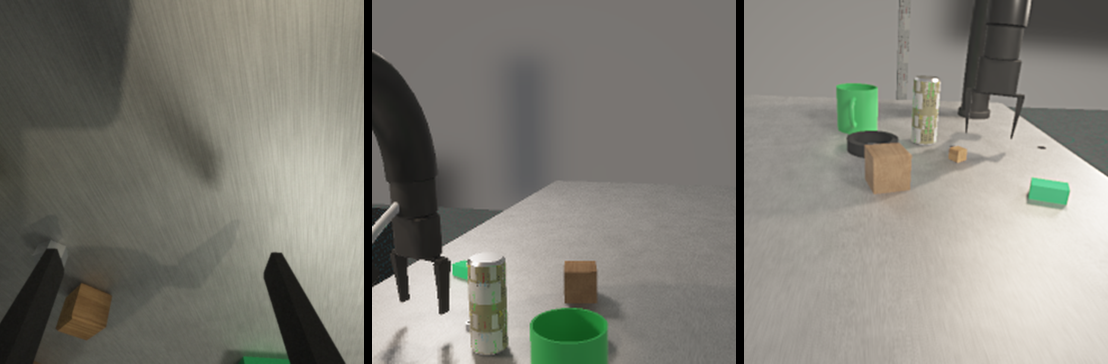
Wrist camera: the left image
Along where the gripper points, the separation between its tips and the block at <84, 312> is 0.014 metres.
The distance from the fingertips to the nut at <50, 245> is 0.074 metres.
To reach the block at <84, 312>, the hand has to go left.
